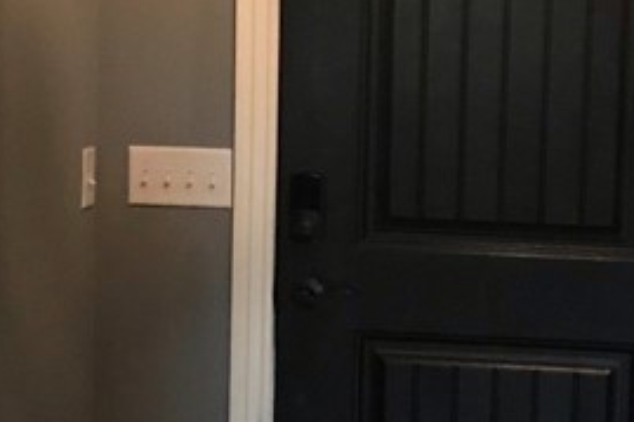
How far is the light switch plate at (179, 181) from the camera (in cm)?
394.8
